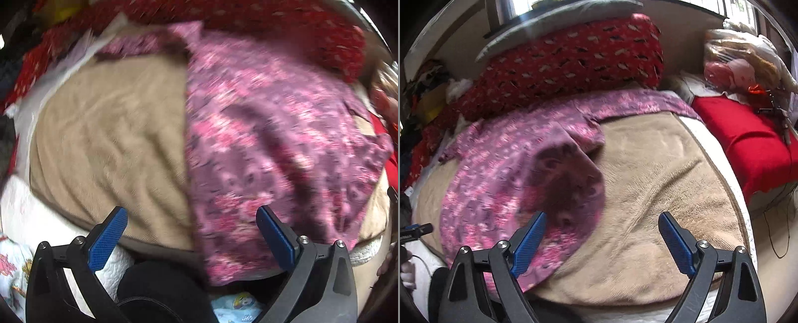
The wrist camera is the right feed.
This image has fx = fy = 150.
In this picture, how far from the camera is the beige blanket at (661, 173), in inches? 8.3 in
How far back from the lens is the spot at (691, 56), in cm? 57.0 cm
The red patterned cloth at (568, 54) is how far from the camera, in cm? 42.4 cm
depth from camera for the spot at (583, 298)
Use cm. 12.7 cm
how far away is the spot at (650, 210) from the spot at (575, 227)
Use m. 0.095 m
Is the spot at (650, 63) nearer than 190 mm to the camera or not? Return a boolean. false
